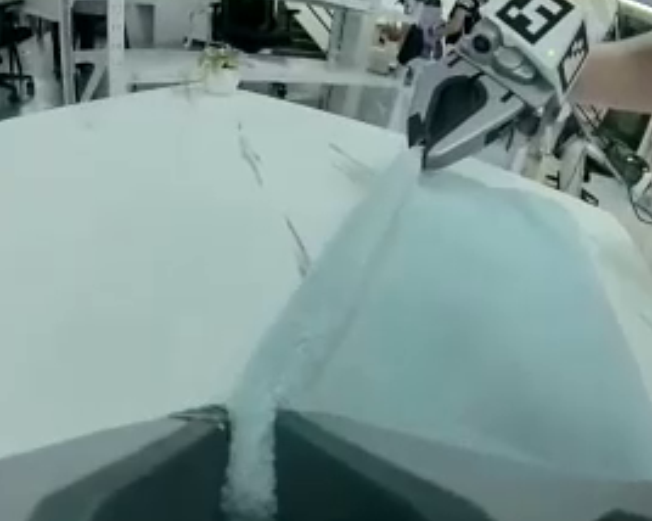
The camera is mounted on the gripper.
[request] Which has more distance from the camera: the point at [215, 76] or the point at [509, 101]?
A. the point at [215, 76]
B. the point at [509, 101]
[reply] A
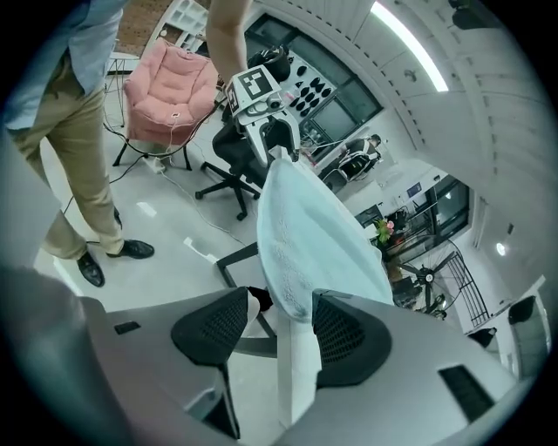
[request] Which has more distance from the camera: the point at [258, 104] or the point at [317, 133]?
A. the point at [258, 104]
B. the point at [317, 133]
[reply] B
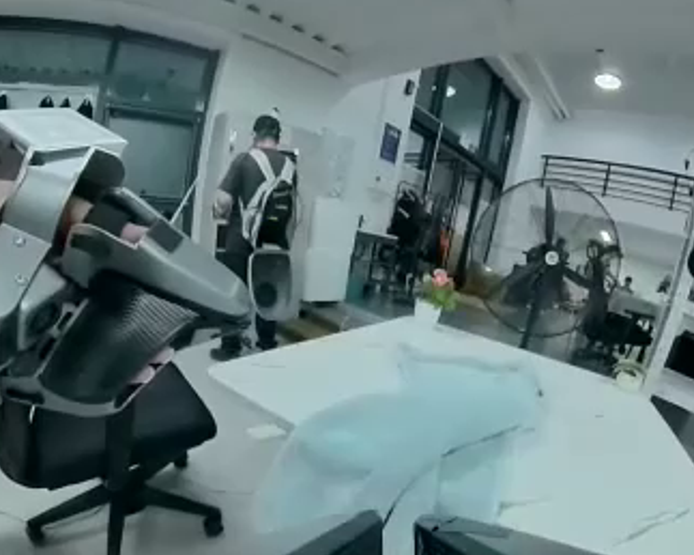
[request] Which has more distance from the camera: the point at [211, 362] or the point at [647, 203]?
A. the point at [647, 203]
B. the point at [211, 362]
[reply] A
